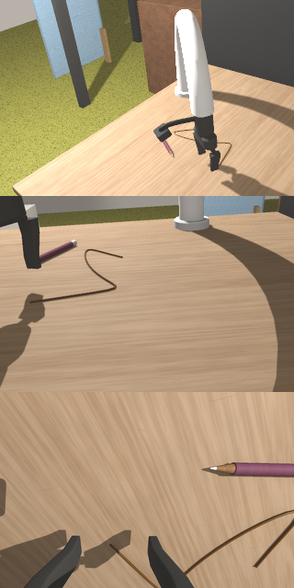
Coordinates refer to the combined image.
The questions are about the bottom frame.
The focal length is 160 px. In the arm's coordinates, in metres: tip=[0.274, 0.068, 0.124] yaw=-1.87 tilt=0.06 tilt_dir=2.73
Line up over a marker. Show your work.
Marker: at (259, 469)
Going straight down, the gripper lands at: (116, 526)
Offset right in the picture ≈ 0.142 m
Offset up in the picture ≈ 0.078 m
Picture right, in the arm's axes = (cos(yaw), sin(yaw)) = (cos(-1.87), sin(-1.87)) = (-0.295, -0.956)
Picture up, in the arm's axes = (-sin(yaw), cos(yaw)) = (0.956, -0.295)
Move = offset right * picture right + offset up * picture up = 0.142 * (-0.295, -0.956) + 0.078 * (0.956, -0.295) = (0.033, -0.159) m
Goal = tip + move = (0.274, 0.068) + (0.033, -0.159) = (0.307, -0.091) m
Length of the move = sqrt(0.033^2 + (-0.159)^2) = 0.162 m
Lined up already (within 0.02 m)? 0.162 >= 0.02, so no
